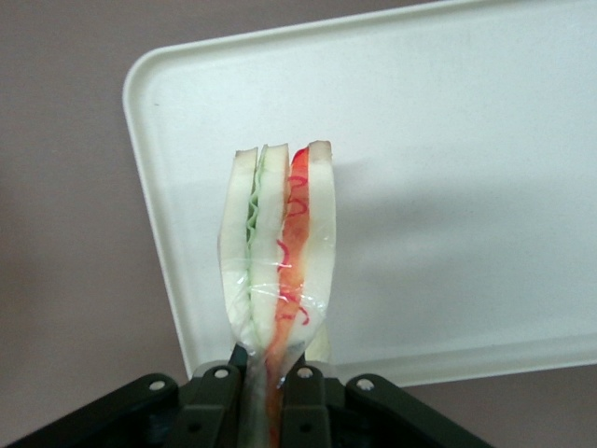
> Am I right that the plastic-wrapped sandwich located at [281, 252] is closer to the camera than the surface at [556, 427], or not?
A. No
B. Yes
B.
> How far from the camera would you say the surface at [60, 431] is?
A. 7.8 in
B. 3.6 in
B.
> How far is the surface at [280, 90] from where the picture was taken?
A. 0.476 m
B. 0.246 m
B.
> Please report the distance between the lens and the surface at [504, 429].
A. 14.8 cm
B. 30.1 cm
B.
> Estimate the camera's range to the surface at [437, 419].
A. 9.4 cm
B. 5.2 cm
A.
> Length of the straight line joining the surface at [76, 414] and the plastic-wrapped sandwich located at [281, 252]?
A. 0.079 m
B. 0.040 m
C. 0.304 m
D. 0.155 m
A.
